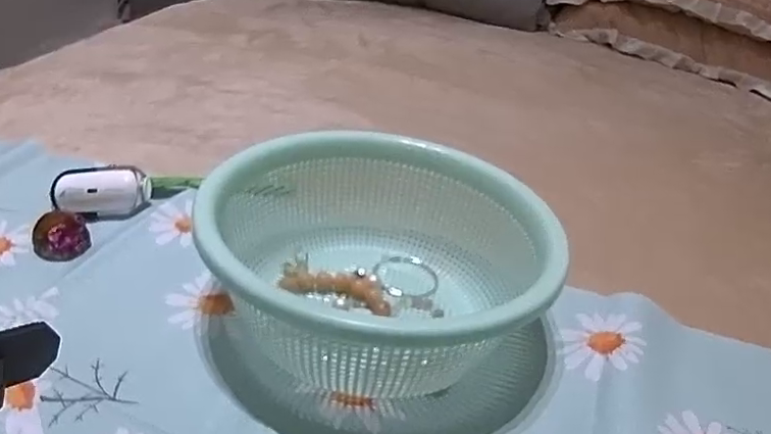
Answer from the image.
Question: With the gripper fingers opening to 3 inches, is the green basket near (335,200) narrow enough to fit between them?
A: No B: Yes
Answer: A: No

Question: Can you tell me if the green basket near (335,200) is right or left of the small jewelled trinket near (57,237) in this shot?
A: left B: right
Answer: B: right

